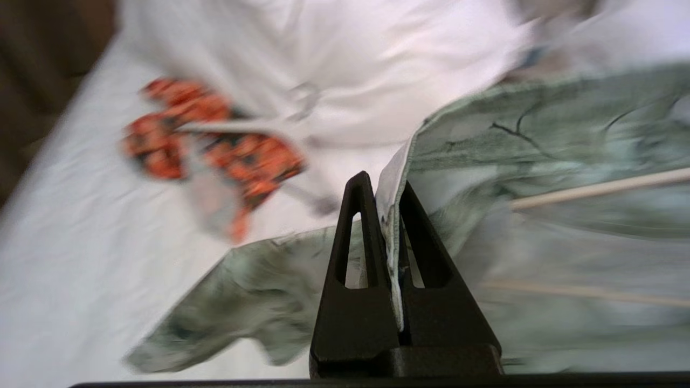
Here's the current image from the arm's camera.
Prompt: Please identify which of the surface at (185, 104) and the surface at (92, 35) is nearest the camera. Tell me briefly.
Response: Looks like the surface at (185, 104).

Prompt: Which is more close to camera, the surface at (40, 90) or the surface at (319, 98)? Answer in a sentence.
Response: The surface at (319, 98) is the nearer one.

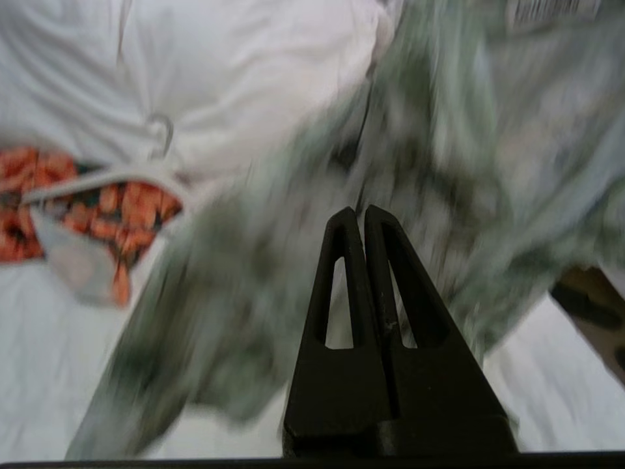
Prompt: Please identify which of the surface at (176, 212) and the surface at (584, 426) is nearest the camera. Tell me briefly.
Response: Looks like the surface at (584, 426).

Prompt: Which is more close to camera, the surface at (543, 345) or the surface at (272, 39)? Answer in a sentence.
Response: The surface at (543, 345) is the nearer one.

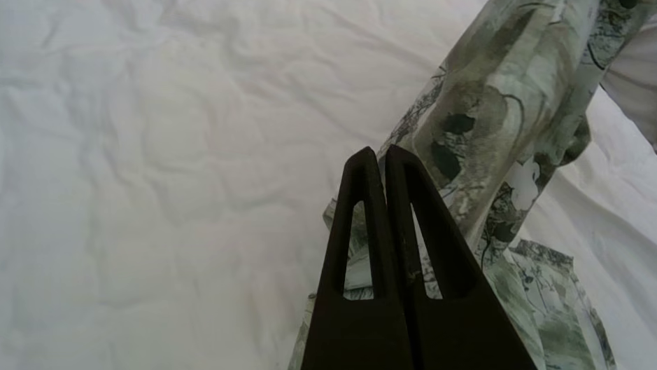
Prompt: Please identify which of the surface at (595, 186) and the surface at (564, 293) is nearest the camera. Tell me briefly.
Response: Looks like the surface at (564, 293).

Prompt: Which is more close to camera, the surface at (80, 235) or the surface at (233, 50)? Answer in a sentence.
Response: The surface at (80, 235) is the nearer one.

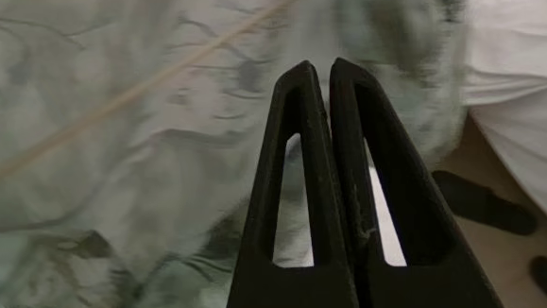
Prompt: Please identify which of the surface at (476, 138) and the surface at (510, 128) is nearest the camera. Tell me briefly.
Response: Looks like the surface at (510, 128).

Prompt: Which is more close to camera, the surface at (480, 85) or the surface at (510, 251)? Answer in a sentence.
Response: The surface at (480, 85) is the nearer one.

